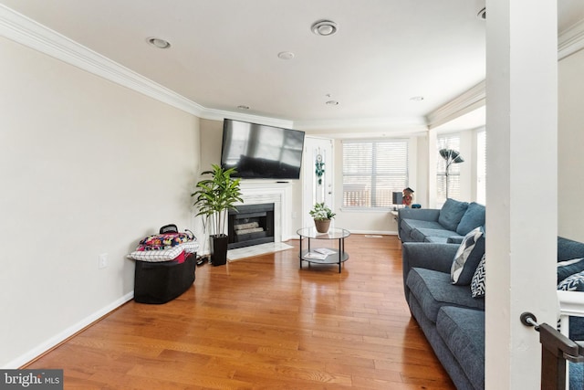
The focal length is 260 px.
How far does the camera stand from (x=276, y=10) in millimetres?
1704

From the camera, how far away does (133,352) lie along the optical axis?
75.1 inches

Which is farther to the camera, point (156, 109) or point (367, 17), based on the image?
point (156, 109)

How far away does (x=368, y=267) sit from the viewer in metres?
3.68

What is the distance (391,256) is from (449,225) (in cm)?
98

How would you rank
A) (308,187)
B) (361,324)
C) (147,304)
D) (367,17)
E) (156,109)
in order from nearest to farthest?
(367,17), (361,324), (147,304), (156,109), (308,187)

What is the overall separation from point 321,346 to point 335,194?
4.24 m

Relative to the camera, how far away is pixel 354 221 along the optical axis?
593cm

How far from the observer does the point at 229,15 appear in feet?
5.76

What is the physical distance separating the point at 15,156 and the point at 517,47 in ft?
9.11

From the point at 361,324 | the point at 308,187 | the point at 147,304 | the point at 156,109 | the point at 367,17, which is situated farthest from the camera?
the point at 308,187

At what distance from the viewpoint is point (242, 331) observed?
216cm

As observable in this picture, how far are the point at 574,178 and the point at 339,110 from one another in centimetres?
287

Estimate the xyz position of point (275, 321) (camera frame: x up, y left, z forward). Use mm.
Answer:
(-1116, 149, 2297)

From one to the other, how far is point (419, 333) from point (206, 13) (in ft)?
9.35

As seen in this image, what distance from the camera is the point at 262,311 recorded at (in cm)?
247

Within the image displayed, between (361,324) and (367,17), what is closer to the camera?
(367,17)

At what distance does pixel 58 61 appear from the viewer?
2.03m

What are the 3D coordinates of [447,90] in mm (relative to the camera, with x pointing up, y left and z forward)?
(1330, -1989, 3338)

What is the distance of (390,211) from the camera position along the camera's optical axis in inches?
227

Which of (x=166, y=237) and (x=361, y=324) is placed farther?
(x=166, y=237)

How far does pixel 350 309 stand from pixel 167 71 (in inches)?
118

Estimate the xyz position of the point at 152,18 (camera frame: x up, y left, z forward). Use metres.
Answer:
(1.20, 0.95, 1.78)
